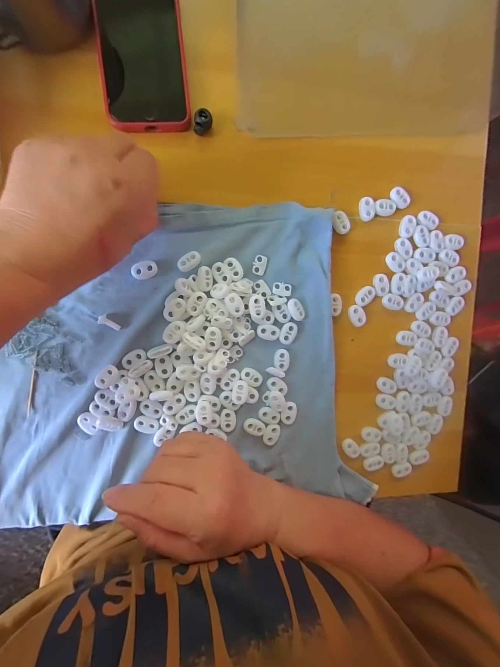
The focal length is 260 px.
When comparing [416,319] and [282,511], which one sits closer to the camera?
[282,511]

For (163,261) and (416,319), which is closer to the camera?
(163,261)

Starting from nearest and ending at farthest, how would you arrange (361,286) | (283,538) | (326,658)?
(326,658)
(283,538)
(361,286)

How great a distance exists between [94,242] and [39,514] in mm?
258

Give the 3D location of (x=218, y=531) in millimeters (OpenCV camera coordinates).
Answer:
(-20, 130, 173)

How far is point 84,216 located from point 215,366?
14.7 cm

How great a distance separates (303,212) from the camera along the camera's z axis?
245 millimetres

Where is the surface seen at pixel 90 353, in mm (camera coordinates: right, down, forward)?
(-145, 19, 239)

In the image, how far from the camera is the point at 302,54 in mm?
241

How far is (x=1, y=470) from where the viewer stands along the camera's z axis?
9.34 inches

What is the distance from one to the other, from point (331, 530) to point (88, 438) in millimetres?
239

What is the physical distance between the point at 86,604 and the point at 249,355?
0.686ft

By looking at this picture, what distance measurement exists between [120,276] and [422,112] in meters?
0.341

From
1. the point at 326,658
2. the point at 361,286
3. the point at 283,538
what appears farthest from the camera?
the point at 361,286

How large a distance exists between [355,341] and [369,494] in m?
0.167

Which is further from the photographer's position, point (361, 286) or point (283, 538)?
point (361, 286)

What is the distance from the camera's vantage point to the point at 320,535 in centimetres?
23.0

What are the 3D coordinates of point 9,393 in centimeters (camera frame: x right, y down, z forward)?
(-21.1, 5.3, 23.1)

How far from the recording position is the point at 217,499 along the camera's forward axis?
0.179 m

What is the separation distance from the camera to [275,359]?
25.8 cm

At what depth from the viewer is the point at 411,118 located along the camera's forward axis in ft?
0.881

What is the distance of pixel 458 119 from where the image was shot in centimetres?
27.2

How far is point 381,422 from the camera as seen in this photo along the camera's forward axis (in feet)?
0.918
